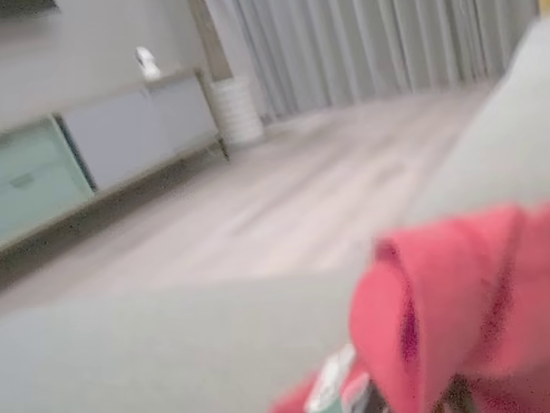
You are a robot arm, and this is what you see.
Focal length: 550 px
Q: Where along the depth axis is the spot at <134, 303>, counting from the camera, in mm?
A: From the lens, the spot at <134, 303> is about 513mm away.
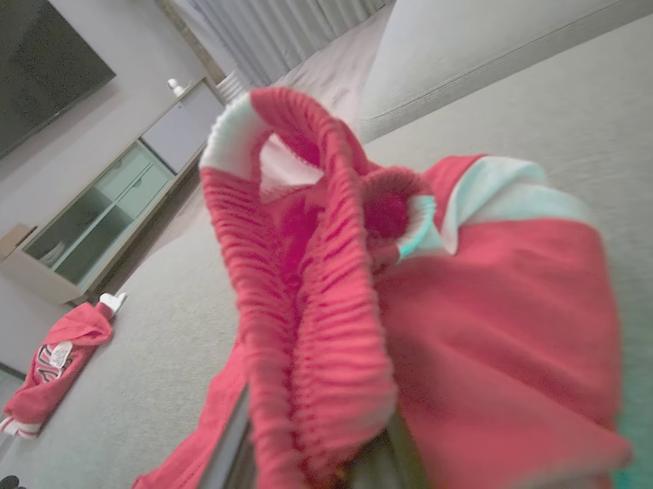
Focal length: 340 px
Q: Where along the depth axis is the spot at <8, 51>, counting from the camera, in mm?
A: From the lens, the spot at <8, 51> is about 1860mm away.
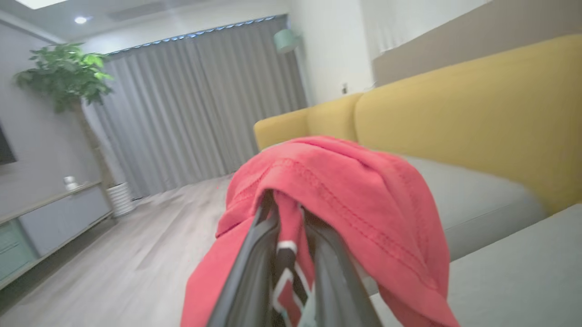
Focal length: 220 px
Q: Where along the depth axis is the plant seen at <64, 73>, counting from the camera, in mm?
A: From the lens, the plant seen at <64, 73> is about 2077mm away.
